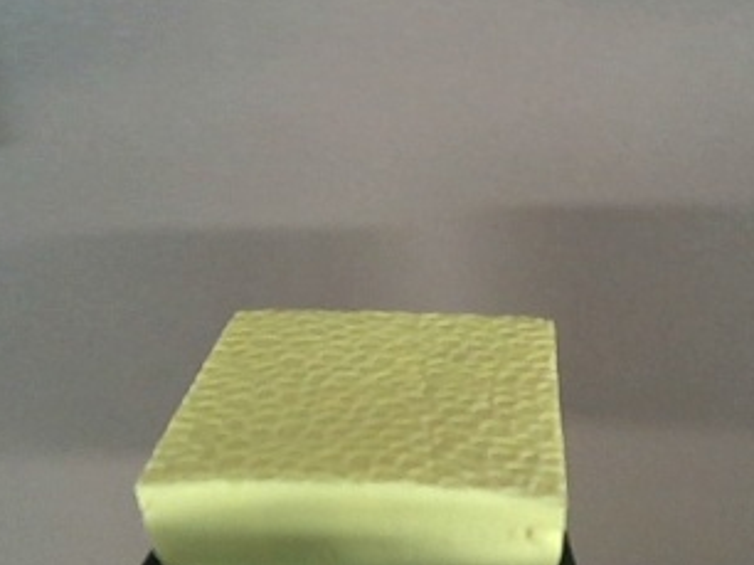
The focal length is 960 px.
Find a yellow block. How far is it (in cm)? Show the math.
Pixel: (351, 487)
Edge pixels: (163, 562), (555, 562)
Size in the image = 555 − 163 = 392 px
True size ≈ 5.5 cm
Depth = focal length × true size ÷ size in the image = 960 × 5.5 ÷ 392 = 13.5 cm
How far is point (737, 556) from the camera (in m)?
0.296
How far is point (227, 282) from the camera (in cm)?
27.6
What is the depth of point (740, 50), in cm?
24.4
